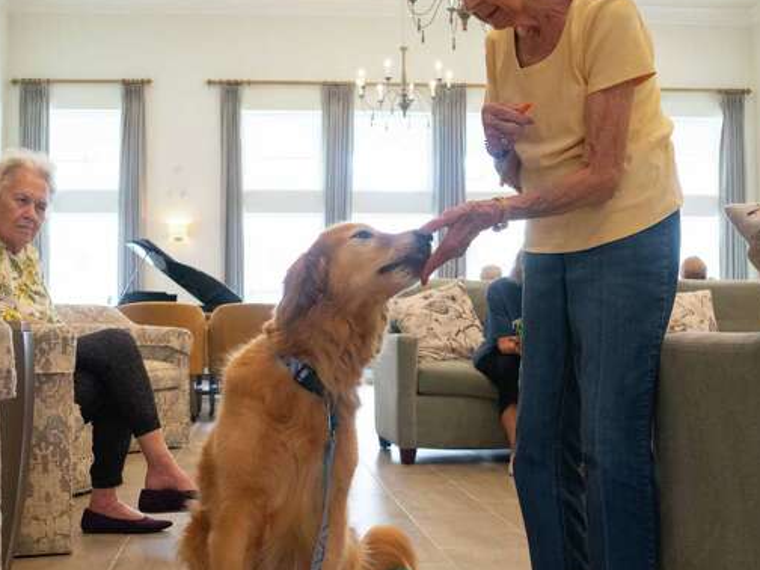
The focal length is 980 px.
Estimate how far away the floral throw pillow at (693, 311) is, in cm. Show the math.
Endpoints: (668, 325), (718, 325)
True span: about 25.0 cm
Span in pixels = 718 - 668 = 50 px
Distance from the camera = focal length * true span / span in pixels = 980 * 25.0 / 50 = 490.0 cm
